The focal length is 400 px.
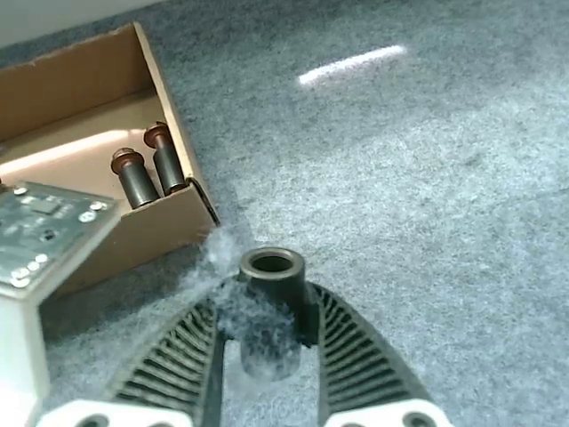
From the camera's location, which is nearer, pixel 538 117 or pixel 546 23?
pixel 538 117

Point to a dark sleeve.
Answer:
(268, 268)

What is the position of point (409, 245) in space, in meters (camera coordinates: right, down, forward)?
(0.064, 0.018, 0.224)

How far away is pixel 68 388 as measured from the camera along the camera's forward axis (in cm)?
20.3

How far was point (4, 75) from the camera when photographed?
26.5cm

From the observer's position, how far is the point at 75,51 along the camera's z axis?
0.898ft

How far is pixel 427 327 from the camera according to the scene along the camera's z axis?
7.87 inches

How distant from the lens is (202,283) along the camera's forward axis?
0.23 m

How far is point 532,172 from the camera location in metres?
0.24

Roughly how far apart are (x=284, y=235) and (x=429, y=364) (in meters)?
0.10

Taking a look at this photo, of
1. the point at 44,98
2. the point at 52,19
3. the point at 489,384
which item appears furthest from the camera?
the point at 52,19

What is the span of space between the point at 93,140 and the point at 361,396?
27.7 centimetres

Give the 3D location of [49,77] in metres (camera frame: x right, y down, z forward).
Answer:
(-0.170, -0.094, 0.279)

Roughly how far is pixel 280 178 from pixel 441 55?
0.16 meters

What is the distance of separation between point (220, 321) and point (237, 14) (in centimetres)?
32.1

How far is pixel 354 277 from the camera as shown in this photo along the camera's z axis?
217 mm

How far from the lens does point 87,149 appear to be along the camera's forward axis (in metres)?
0.29

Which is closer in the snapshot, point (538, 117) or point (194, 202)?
point (194, 202)
